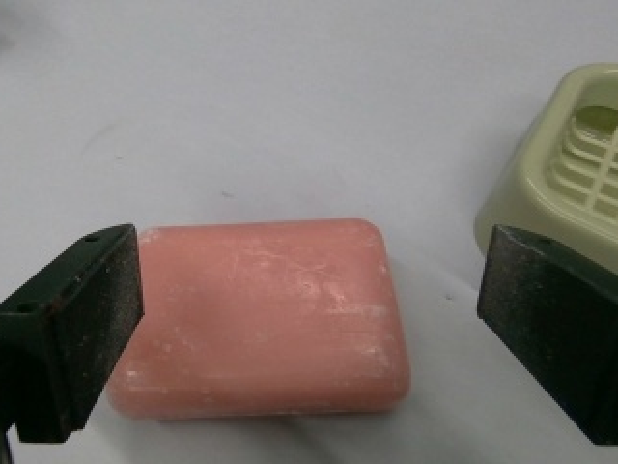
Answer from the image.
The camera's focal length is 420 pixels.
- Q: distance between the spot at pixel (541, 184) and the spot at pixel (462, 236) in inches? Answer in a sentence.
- The spot at pixel (541, 184) and the spot at pixel (462, 236) sit about 1.4 inches from each other.
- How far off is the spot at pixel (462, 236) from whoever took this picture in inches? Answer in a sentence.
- Looking through the camera, the spot at pixel (462, 236) is about 6.2 inches away.
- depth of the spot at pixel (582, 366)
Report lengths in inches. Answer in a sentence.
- By my estimate, the spot at pixel (582, 366) is 2.9 inches from the camera.
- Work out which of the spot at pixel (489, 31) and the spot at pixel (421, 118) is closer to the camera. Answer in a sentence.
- Between the spot at pixel (489, 31) and the spot at pixel (421, 118), the one more in the foreground is the spot at pixel (421, 118).
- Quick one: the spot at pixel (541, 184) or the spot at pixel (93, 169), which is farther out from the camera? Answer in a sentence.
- Between the spot at pixel (93, 169) and the spot at pixel (541, 184), the object deeper in the scene is the spot at pixel (93, 169).
